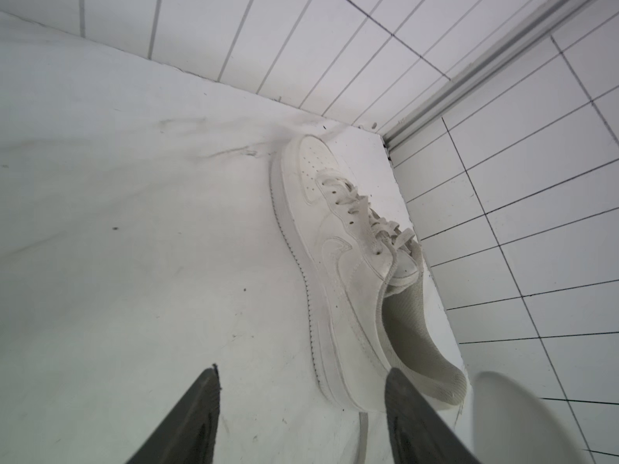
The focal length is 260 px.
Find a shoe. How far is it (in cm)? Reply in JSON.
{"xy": [359, 260], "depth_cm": 20.8}
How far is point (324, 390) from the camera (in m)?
0.25
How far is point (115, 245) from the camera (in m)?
0.19
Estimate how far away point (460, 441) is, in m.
0.06
